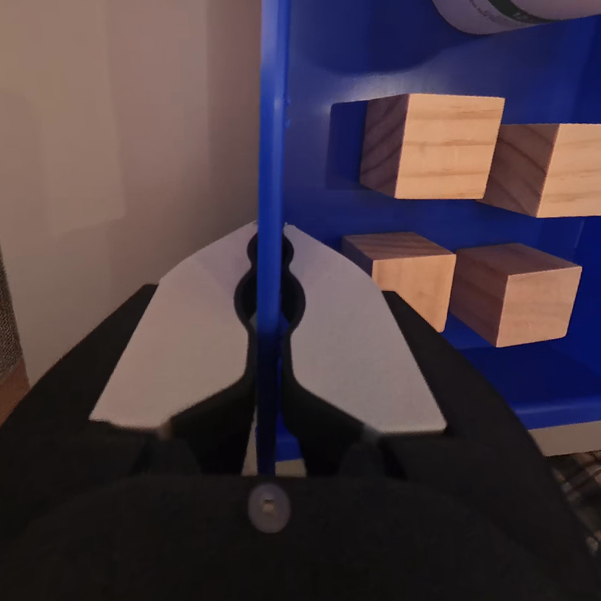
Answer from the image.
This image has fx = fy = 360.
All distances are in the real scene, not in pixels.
> What is the Euclidean distance between the point at (64, 248) and the point at (237, 338)? No need to be exact.
The distance from the point at (64, 248) to the point at (237, 338) is 0.13 m.
> hey which is further back, the point at (353, 561) or the point at (83, 280)
Of the point at (353, 561) and the point at (83, 280), the more distant from the viewpoint is the point at (83, 280).
> I'd like the distance from the camera to the point at (237, 338). No need to be exact.
The camera is separated from the point at (237, 338) by 0.08 m.
> How far would I have to move to get from the point at (353, 561) to the point at (133, 94) in a straight line? No need to be exact.
Measured point to point, the point at (353, 561) and the point at (133, 94) are 0.17 m apart.
> Distance of the point at (425, 339) from the lens? No need to be exact.
The depth of the point at (425, 339) is 0.08 m.
> Quick one: the point at (64, 248) or the point at (334, 553), which is farther out from the camera?
Of the point at (334, 553) and the point at (64, 248), the more remote from the camera is the point at (64, 248).
